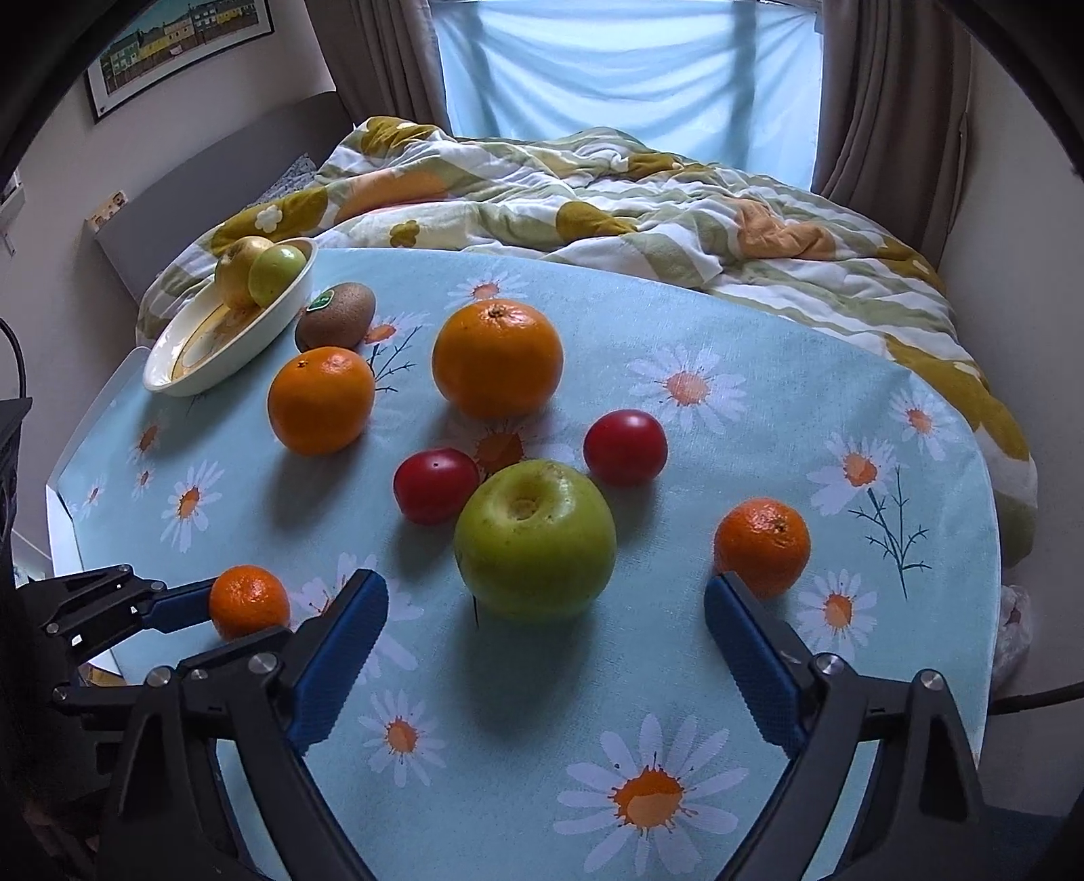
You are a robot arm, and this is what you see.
Operator: Check whether the width of the partly hidden orange fruit at column 498, row 356 is under 3 cm. Return a boolean.
Robot: false
Operator: Distance, the tiny orange fruit at column 246, row 600 to the red cherry tomato at column 627, row 442? Reply in plain English.
Robot: About 16.3 cm, straight-line.
Operator: Can I get the width of the red cherry tomato at column 627, row 442? Reply in plain English.
Robot: It's about 3.3 cm across.
Operator: Which has more distance from the camera: the kiwi at column 340, row 316 or the tiny orange fruit at column 246, row 600? Reply in plain English.
Robot: The more distant is the kiwi.
